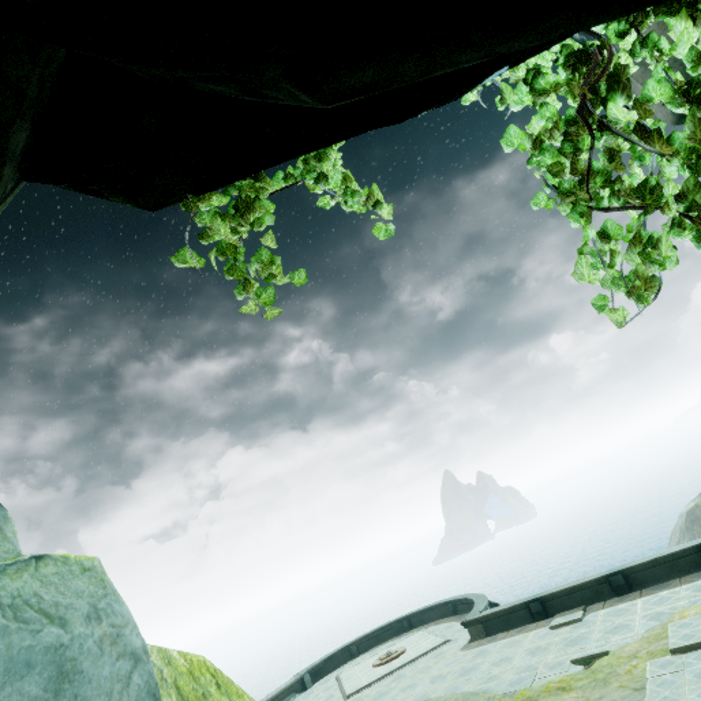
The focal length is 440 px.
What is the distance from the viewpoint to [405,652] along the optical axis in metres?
23.4

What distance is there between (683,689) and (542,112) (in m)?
11.2

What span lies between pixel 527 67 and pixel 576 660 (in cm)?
1489

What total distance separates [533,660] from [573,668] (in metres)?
2.56

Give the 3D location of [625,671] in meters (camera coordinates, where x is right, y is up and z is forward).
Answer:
(6.64, -7.69, 10.15)

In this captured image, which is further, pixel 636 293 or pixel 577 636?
pixel 577 636

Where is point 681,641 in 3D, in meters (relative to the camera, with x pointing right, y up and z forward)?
(7.73, -6.75, 9.72)

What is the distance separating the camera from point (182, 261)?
2723mm

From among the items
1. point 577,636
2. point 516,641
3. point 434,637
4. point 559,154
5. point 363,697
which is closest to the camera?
point 559,154

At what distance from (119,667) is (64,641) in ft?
1.13

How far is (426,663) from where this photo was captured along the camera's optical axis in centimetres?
2027

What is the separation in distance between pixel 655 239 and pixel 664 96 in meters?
0.81

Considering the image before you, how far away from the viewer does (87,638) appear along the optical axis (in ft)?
7.17

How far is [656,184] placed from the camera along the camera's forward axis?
7.54ft

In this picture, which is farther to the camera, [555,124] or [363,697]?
[363,697]

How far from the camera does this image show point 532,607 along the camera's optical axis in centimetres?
1877

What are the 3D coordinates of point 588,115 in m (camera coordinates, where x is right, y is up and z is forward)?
(1.39, 1.37, 2.41)

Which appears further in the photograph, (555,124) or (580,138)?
(555,124)

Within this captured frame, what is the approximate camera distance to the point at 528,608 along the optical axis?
19.0 metres

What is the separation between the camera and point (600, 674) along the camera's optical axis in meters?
10.6

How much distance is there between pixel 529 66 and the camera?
2689 mm

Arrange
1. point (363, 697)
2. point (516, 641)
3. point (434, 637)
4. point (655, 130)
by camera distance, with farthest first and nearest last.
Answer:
point (434, 637), point (363, 697), point (516, 641), point (655, 130)

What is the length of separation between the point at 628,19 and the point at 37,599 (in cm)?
462
